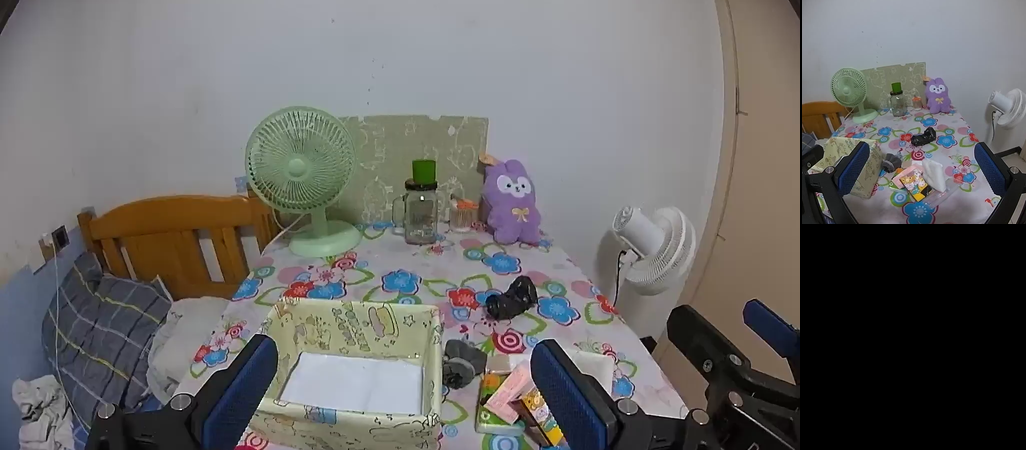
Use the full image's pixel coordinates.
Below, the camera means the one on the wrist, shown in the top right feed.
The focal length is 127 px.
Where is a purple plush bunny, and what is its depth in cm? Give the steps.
Location: (938, 96)
Endpoints: (926, 98), (948, 94)
Size in pixels = sqrt((948 - 926)**2 + (98 - 94)**2) = 22 px
Real size ~ 12.4 cm
Distance from the camera = focal length * real size / size in pixels = 127 * 12.4 / 22 = 71.6 cm
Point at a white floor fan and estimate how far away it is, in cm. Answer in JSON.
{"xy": [1007, 107], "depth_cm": 65.3}
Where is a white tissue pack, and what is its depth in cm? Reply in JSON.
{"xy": [935, 174], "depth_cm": 24.9}
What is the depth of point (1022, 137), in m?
1.01
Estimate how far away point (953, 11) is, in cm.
60.9
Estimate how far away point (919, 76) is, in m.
0.77
